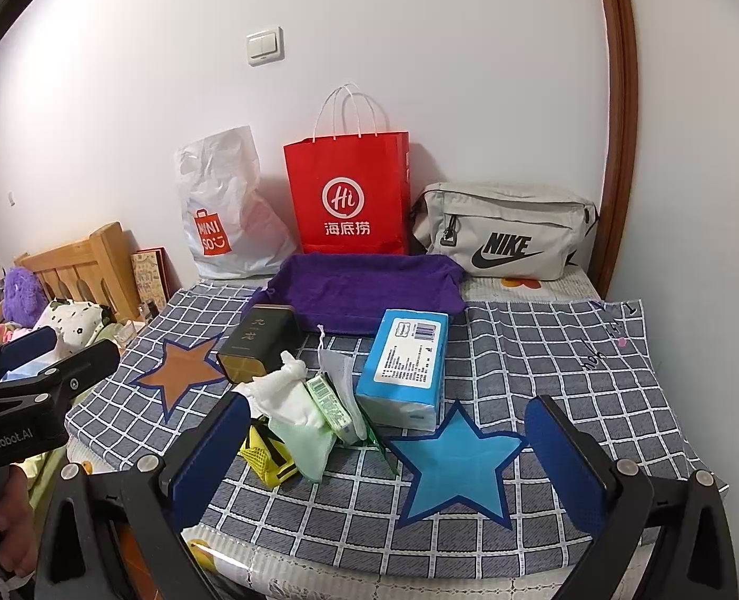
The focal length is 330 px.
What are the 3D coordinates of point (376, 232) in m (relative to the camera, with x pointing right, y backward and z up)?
(0.013, -0.640, 0.134)

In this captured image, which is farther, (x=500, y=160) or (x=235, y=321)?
(x=500, y=160)

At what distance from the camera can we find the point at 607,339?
42.7 centimetres

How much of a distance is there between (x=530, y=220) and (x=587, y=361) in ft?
0.965

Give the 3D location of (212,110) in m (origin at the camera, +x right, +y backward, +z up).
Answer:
(-0.406, -0.650, 0.477)

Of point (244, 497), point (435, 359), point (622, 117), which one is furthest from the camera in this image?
point (622, 117)

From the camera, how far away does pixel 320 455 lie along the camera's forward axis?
0.997 ft

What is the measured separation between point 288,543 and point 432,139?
0.733 metres

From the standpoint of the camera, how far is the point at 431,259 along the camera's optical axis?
624 millimetres

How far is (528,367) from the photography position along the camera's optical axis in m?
0.407

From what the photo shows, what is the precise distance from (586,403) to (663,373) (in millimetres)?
284

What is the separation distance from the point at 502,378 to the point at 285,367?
27.0 centimetres

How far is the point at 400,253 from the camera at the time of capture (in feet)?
2.160

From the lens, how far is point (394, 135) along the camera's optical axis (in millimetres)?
533

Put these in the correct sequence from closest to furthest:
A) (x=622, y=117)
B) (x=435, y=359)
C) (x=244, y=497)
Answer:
(x=244, y=497) → (x=435, y=359) → (x=622, y=117)

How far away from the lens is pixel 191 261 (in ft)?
2.992

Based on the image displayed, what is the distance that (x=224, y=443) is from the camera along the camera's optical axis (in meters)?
0.087

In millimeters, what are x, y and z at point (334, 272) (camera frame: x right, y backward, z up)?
(-72, -664, 56)

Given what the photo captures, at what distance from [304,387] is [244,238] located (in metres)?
0.387

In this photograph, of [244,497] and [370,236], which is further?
[370,236]

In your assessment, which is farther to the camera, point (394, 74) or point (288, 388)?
point (394, 74)

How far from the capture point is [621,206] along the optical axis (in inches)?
22.18

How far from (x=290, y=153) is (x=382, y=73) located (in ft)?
0.862
